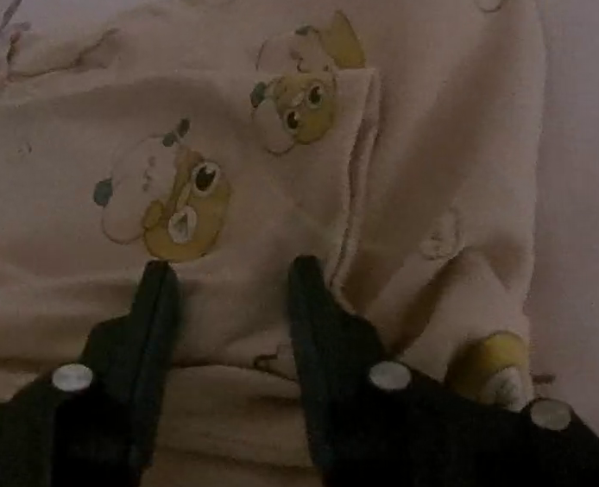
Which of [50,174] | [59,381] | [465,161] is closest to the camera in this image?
[59,381]

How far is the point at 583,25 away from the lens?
122 millimetres

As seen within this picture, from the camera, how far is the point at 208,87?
140mm

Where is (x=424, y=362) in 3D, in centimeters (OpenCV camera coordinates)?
(2.2, 2.2, 9.2)

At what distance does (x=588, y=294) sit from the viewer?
0.308ft

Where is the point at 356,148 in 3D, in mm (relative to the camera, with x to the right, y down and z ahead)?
(12, -20, 113)

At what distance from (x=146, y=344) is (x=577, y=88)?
113 mm

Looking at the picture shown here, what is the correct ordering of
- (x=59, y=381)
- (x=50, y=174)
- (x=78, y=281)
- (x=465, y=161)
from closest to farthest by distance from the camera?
1. (x=59, y=381)
2. (x=465, y=161)
3. (x=78, y=281)
4. (x=50, y=174)

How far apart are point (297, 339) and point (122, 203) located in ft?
0.230

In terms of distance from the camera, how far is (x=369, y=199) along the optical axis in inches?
4.32

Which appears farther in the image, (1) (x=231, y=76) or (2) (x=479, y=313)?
(1) (x=231, y=76)

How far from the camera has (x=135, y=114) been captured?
0.153 m

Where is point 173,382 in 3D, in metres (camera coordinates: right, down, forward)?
(-0.026, 0.030, 0.107)

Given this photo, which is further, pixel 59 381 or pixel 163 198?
pixel 163 198

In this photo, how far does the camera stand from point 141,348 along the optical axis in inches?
3.59

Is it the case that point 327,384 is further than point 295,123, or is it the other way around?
point 295,123

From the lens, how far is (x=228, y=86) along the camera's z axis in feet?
0.449

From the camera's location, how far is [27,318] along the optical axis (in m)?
0.125

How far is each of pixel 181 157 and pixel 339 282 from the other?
6.0cm

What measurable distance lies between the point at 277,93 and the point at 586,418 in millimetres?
102

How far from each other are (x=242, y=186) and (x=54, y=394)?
68 millimetres

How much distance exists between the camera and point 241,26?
0.163 metres

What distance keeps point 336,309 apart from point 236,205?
0.040 metres
